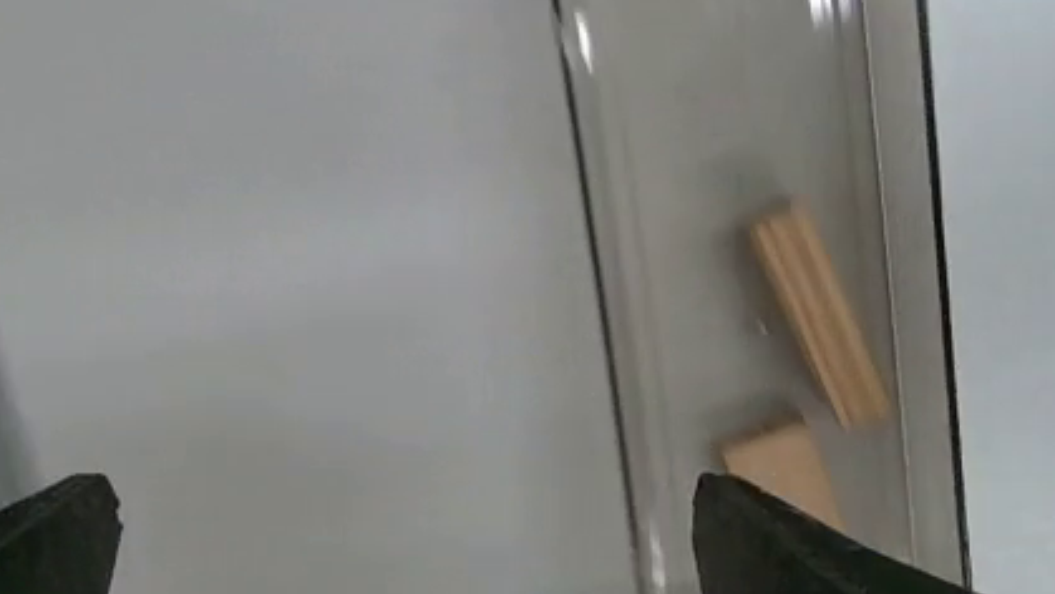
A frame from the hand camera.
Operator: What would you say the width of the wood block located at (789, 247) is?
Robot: I'd put it at 0.7 in.
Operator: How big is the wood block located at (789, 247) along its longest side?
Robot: It comes to about 2.6 in.
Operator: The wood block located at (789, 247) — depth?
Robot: Somewhere near 10.9 in.
